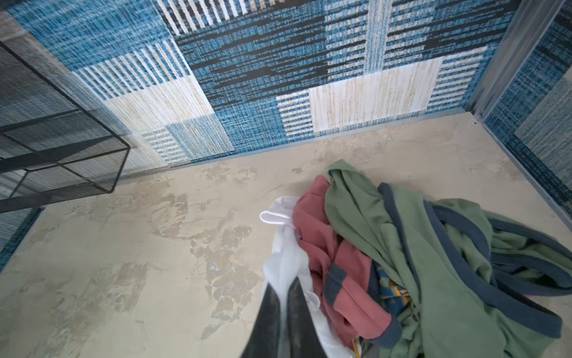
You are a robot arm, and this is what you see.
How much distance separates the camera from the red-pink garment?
Around 277 millimetres
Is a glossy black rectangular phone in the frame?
Nope
